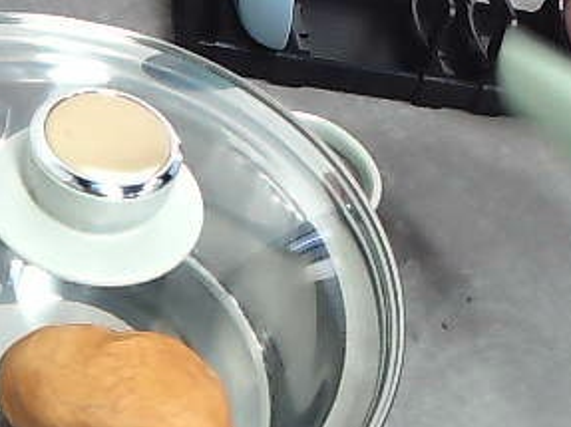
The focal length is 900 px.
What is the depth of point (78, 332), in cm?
34.1
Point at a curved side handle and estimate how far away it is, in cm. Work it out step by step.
Position in the image: (341, 143)
Edge pixels: (313, 113), (381, 191)
Span in pixels = √((381 − 313)² + (191 − 113)²) = 103 px
Physical span ≈ 4.9 cm
Distance = focal length × physical span / span in pixels = 900 × 4.9 / 103 = 42.8 cm
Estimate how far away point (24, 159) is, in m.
0.28
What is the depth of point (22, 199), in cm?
27.9
